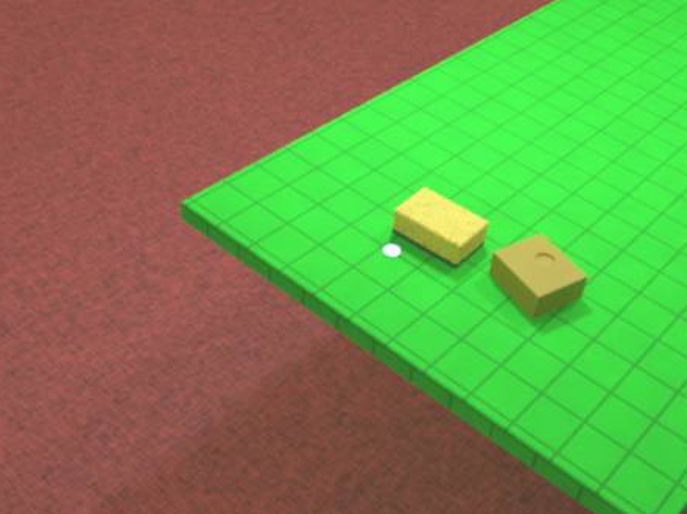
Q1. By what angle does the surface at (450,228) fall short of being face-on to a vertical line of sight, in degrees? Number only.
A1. 0

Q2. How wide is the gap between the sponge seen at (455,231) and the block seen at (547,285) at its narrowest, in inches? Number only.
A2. 1.2

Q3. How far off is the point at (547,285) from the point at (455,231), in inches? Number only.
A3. 5.1

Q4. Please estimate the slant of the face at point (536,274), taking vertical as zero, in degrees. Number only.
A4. 89

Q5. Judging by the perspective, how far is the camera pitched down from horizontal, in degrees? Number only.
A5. 42

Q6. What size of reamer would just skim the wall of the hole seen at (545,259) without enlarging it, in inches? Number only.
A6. 0.9

